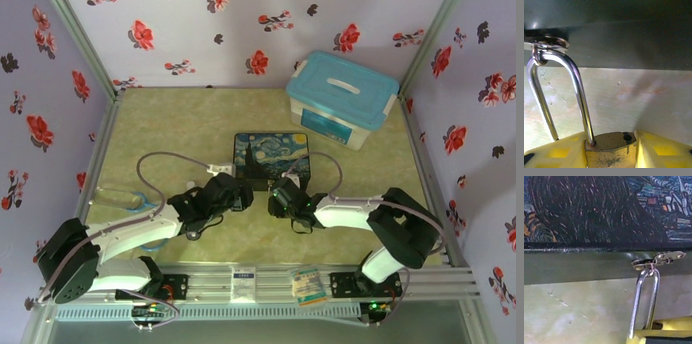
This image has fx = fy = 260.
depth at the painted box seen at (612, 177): 15.9 centimetres
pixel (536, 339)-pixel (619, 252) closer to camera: Pixel (619, 252)
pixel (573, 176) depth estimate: 14.4 centimetres
